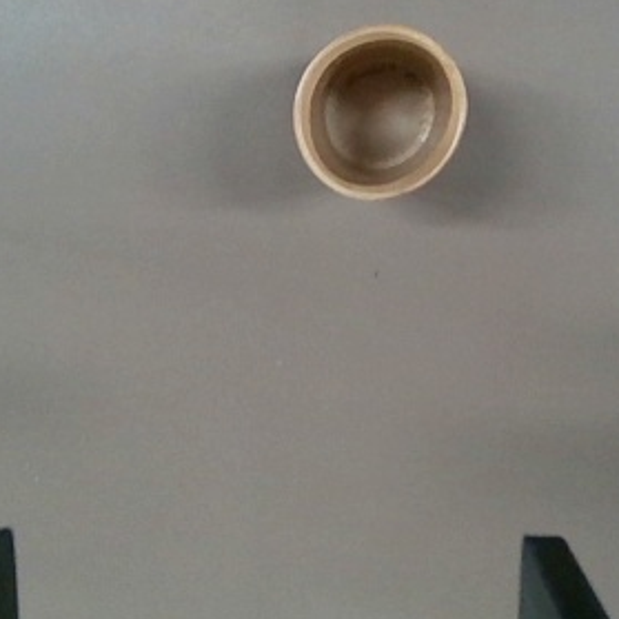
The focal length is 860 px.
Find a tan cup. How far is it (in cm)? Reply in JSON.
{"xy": [380, 103], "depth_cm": 52.0}
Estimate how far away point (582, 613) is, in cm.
12.0
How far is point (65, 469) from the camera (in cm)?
58.2
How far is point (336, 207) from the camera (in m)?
0.54
